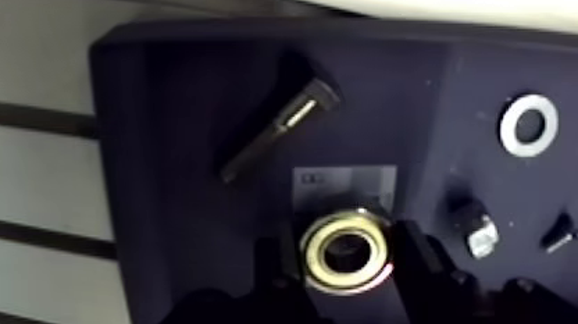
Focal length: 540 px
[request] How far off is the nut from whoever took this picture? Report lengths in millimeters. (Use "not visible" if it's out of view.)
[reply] 175
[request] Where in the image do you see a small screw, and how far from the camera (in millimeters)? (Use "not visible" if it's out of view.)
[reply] 560,232, 195 millimeters
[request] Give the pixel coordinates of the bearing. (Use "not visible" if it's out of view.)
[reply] 320,246
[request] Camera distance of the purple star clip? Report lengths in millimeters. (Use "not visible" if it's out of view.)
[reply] not visible
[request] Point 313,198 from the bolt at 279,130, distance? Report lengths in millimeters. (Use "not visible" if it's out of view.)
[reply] 33
